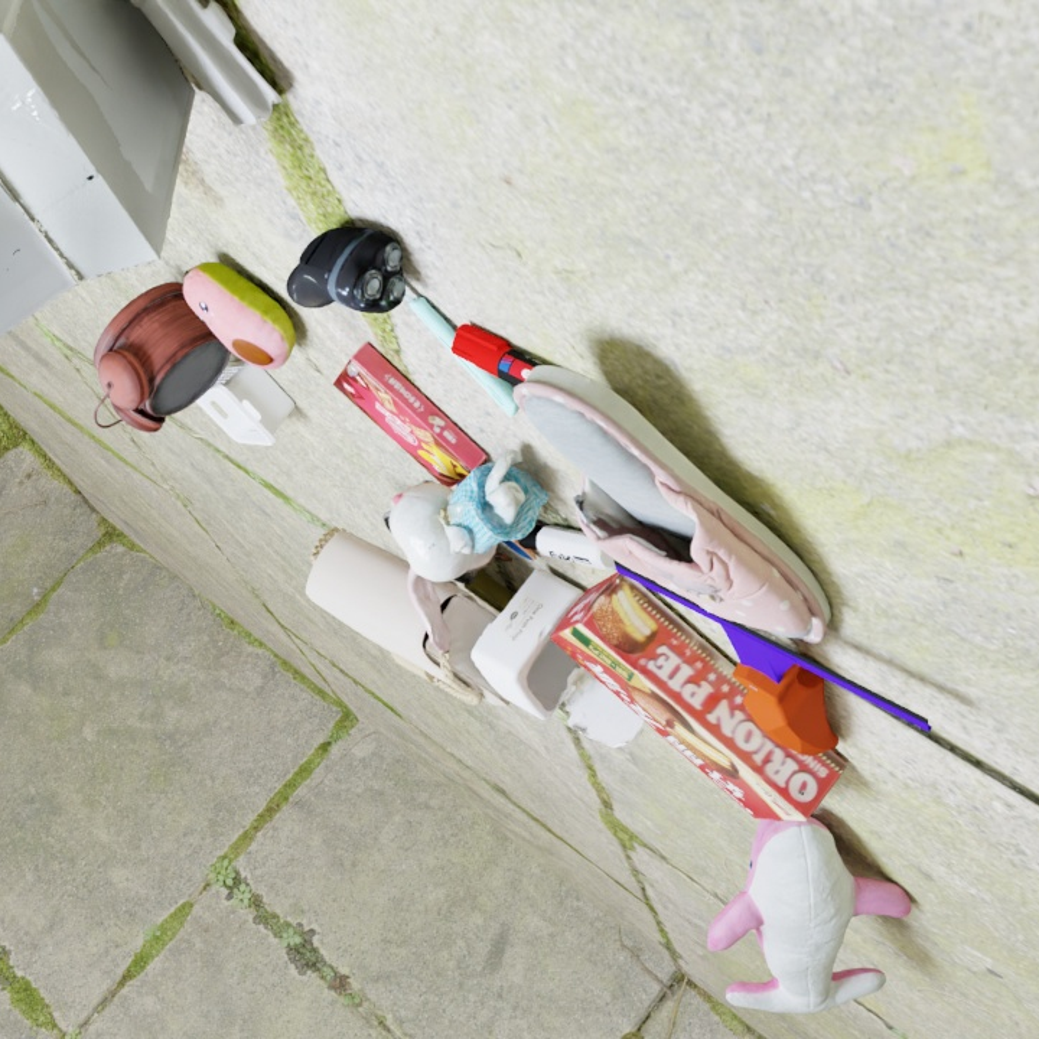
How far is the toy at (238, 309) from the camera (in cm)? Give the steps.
Edge pixels: (189, 269), (287, 360)
Physical size ≈ 11.3 cm
Size in the image = √((287 − 189)² + (360 − 269)²) = 134 px
Focal length ≈ 1320 px
Depth = focal length × physical size ÷ size in the image = 1320 × 11.3 ÷ 134 = 111.3 cm
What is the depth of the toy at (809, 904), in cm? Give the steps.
Edge pixels: (717, 916), (906, 916)
Physical size ≈ 17.7 cm
Size in the image = 906 − 717 = 189 px
Depth = focal length × physical size ÷ size in the image = 1320 × 17.7 ÷ 189 = 123.6 cm
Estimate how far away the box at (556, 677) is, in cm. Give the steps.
Edge pixels: (501, 612), (642, 729)
Physical size ≈ 16.0 cm
Size in the image = √((642 − 501)² + (729 − 612)²) = 183 px
Depth = focal length × physical size ÷ size in the image = 1320 × 16.0 ÷ 183 = 115.4 cm
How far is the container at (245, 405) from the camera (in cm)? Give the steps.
Edge pixels: (210, 388), (273, 444)
Physical size ≈ 8.6 cm
Size in the image = √((273 − 210)² + (444 − 388)²) = 84 px
Depth = focal length × physical size ÷ size in the image = 1320 × 8.6 ÷ 84 = 135.1 cm
